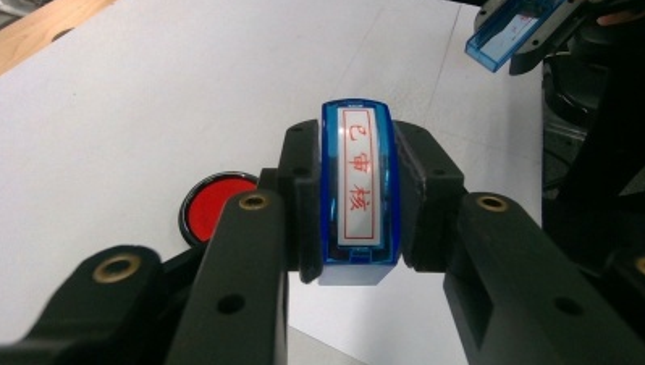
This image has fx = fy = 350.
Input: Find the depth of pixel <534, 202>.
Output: 28.0 centimetres.
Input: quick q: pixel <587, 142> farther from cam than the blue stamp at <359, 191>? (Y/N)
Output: Y.
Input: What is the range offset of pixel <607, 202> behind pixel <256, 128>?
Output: 11.0 centimetres.
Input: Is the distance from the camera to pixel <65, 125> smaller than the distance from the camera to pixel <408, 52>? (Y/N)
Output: Y.
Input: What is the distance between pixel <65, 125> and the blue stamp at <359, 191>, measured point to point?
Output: 31.8 centimetres.
